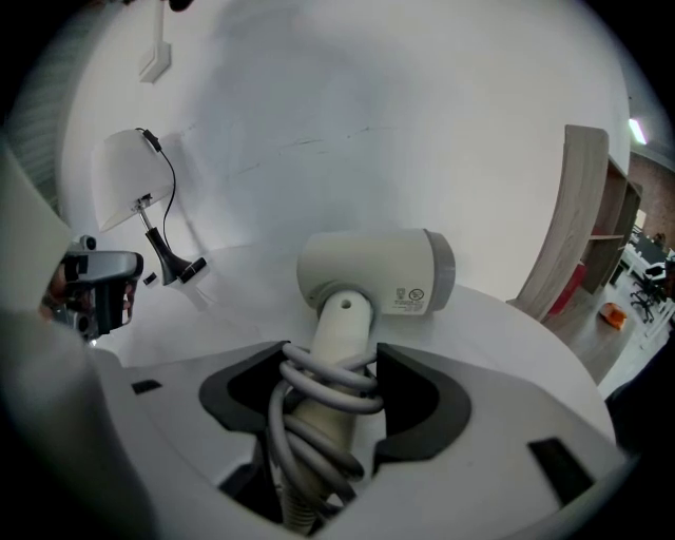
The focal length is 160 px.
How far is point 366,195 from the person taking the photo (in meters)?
0.290

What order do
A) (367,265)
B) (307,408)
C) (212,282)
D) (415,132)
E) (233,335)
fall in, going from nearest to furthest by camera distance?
(307,408) → (367,265) → (233,335) → (415,132) → (212,282)

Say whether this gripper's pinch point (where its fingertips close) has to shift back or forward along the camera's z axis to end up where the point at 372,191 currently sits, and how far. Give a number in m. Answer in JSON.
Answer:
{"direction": "forward", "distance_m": 0.177}

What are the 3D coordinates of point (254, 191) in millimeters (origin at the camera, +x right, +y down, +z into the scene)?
(-174, -158, 296)

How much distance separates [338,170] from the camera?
0.876 feet

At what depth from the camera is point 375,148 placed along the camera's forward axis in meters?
0.239

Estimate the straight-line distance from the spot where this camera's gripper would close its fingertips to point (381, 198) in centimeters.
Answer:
27.6

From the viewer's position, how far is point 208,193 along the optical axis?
29.9 cm

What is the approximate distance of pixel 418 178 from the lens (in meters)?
0.260

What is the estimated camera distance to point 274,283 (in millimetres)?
248

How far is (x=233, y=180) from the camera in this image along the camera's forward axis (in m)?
0.283

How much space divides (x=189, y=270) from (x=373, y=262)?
0.399 meters

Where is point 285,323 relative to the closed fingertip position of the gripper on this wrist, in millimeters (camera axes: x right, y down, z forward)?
(-57, 17, 78)

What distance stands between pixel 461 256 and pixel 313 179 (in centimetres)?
38.8

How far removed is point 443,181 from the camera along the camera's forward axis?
10.08 inches

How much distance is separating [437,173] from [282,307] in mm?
355

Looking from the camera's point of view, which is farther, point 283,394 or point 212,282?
point 212,282

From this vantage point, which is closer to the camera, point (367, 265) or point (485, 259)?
point (367, 265)

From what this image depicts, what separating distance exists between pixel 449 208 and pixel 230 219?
0.496m

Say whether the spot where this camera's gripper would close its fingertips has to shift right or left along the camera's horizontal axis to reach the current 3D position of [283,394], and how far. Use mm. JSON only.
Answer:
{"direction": "left", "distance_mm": 22}

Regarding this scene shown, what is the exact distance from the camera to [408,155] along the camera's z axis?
24.0 centimetres

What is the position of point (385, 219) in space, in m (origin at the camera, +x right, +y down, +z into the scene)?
(0.099, -0.096, 0.313)

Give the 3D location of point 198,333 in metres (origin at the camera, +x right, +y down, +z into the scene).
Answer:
(-0.197, 0.096, 0.175)

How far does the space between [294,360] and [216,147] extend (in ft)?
1.356

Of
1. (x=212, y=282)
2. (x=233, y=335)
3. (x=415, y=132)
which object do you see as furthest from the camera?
(x=212, y=282)

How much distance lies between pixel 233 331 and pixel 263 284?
0.091 meters

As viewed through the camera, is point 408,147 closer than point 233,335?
No
